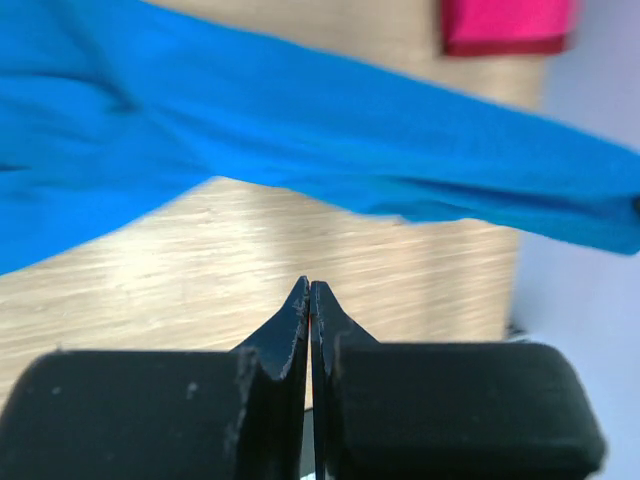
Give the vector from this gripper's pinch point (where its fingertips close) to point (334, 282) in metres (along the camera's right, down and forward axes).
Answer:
(0.021, 0.034, 0.361)

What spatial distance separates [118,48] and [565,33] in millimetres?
603

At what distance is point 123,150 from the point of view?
34.0 cm

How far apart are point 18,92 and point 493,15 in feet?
1.712

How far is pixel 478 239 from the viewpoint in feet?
2.052

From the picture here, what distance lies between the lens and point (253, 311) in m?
0.463

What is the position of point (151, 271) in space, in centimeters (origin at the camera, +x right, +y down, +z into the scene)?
(-17.2, 3.0, 39.8)

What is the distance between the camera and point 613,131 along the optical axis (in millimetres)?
583

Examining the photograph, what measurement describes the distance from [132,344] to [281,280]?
17.4cm

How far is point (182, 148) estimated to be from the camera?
0.357 metres

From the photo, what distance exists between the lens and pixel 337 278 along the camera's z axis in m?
0.511

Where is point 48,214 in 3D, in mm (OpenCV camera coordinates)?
(-231, -23, 329)

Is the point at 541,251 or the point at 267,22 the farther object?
the point at 541,251

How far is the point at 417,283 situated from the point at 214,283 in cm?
30.1

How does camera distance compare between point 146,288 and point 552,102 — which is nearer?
point 146,288

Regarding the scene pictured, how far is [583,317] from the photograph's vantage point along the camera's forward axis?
25.85 inches

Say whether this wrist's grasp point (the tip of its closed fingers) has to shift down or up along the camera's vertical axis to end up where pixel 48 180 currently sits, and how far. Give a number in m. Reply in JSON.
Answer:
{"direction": "up", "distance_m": 0.069}

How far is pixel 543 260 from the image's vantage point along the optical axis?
0.704 meters

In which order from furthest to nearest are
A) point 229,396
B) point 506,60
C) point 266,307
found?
point 506,60 → point 266,307 → point 229,396

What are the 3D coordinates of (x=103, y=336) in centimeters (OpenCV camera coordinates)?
(-21.8, 9.4, 39.0)

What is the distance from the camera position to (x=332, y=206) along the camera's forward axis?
48.3 centimetres

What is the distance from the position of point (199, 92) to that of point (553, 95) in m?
0.596

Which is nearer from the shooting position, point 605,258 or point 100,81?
point 100,81

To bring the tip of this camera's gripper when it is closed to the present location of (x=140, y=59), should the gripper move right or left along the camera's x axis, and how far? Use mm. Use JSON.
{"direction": "left", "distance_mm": 142}

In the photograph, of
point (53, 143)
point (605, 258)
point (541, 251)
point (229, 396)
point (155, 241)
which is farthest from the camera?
point (541, 251)

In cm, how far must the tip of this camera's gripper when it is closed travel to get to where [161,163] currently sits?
26.8

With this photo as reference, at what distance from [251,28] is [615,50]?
53.6cm
